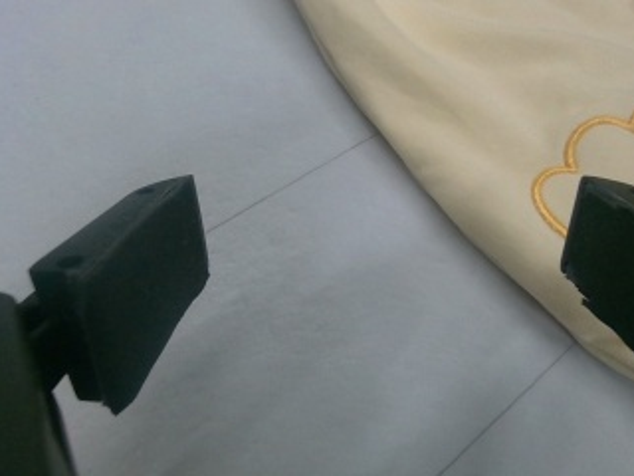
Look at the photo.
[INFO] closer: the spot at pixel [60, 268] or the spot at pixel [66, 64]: The spot at pixel [60, 268]
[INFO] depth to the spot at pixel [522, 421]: 112 millimeters
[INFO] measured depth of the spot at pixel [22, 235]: 136 millimeters
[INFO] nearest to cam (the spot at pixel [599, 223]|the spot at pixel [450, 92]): The spot at pixel [599, 223]
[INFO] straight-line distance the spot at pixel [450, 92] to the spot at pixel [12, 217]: 143 millimeters
